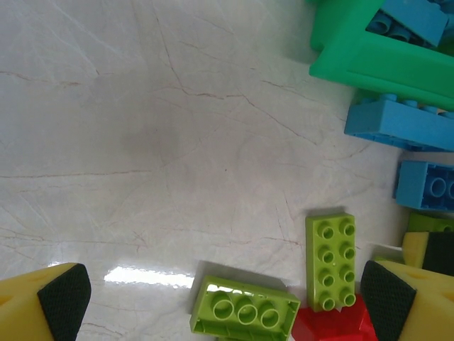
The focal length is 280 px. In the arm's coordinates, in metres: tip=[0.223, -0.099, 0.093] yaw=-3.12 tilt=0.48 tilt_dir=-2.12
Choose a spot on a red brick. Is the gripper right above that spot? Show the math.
Red brick: at (333, 325)
Spot straight below the gripper: (188, 223)
Offset right in the picture ≈ 0.087 m
Offset up in the picture ≈ -0.067 m
Picture right, in the arm's axes = (cos(yaw), sin(yaw)) = (cos(-3.12), sin(-3.12)) = (-1.000, -0.022)
Picture up, in the arm's axes = (-sin(yaw), cos(yaw)) = (0.022, -1.000)
Move = offset right × picture right + offset up × picture up = 0.087 × (-1.000, -0.022) + (-0.067) × (0.022, -1.000) = (-0.088, 0.065) m
Goal = tip + move = (0.223, -0.099) + (-0.088, 0.065) = (0.135, -0.034) m
Distance to move = √((-0.088)² + 0.065²) = 0.109 m
Lined up (within 0.02 m)? 0.109 ≥ 0.02, so no
